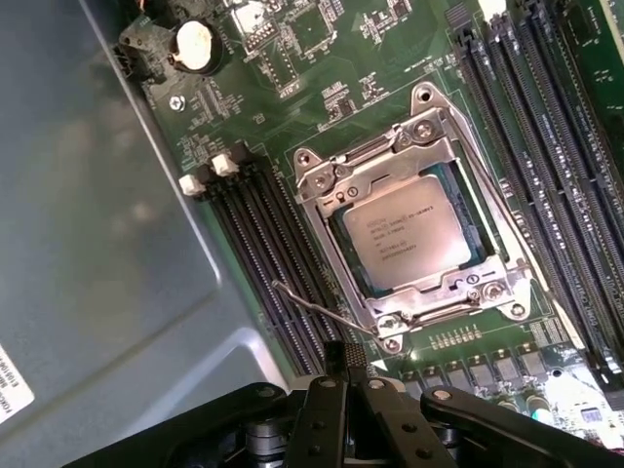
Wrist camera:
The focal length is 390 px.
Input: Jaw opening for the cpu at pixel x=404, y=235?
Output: I'd say 4.3 centimetres.
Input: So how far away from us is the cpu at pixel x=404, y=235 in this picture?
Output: Depth: 15.6 centimetres.
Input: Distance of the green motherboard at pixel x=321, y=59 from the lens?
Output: That's 15.7 centimetres.
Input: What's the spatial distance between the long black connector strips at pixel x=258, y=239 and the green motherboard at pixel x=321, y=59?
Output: It comes to 8.3 centimetres.
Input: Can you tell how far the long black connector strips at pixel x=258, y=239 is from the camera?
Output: It's about 18.3 centimetres away.
